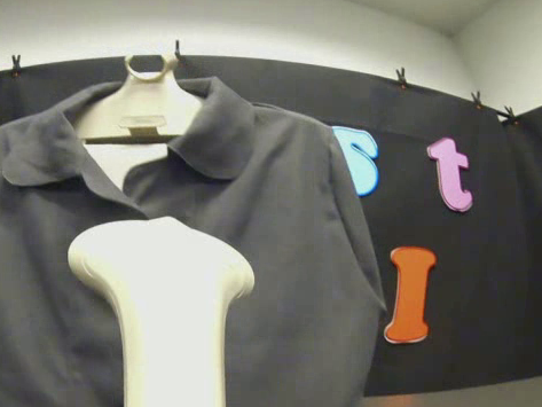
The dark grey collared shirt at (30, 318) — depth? ~25.6 centimetres
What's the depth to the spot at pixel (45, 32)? ~140.0 centimetres
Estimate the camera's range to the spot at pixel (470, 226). ~121.8 centimetres
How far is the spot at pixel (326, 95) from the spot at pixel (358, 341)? ~111.8 centimetres
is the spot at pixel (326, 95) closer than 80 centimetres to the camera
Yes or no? no
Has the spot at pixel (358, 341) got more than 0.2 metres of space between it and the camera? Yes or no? yes
